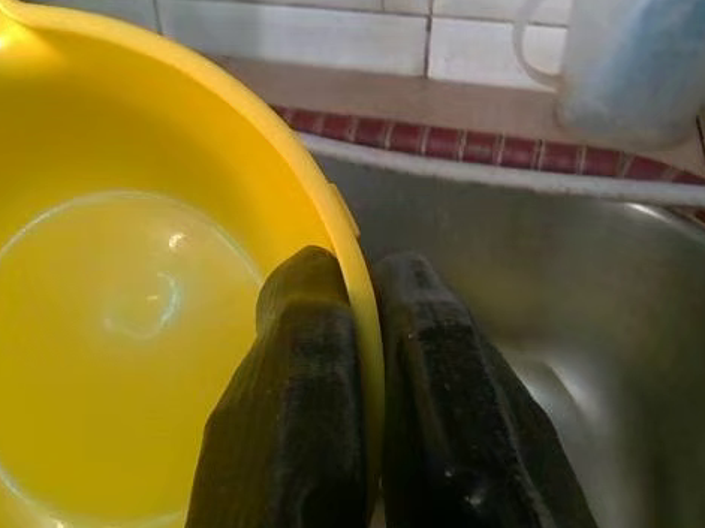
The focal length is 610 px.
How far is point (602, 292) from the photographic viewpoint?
306 millimetres

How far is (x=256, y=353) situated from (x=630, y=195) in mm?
248

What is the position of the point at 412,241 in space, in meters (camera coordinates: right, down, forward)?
(0.032, -0.013, 0.336)

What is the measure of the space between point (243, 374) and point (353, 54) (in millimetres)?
343

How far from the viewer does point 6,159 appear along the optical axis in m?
0.125

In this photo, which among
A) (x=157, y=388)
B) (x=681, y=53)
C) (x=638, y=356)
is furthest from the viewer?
(x=638, y=356)

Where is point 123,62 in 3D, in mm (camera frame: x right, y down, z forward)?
(-36, -32, 90)

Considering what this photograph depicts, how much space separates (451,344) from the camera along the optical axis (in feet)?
0.234

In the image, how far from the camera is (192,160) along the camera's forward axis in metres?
0.116

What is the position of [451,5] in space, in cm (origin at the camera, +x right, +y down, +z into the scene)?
(5.7, -15.0, 34.4)

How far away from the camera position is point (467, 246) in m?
0.326

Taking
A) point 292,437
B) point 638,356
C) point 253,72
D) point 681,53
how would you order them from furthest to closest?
point 253,72, point 638,356, point 681,53, point 292,437

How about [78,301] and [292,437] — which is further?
[78,301]

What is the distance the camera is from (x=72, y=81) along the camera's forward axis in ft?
0.346

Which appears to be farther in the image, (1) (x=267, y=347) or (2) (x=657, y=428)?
(2) (x=657, y=428)

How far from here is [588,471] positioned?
0.322 meters

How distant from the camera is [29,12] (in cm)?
8.8

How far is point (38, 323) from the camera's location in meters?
0.138

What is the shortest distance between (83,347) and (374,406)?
0.090 meters

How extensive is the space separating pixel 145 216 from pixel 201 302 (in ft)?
0.077

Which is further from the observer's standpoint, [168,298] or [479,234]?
[479,234]

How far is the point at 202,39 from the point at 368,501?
396 mm

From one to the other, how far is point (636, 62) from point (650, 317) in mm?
117
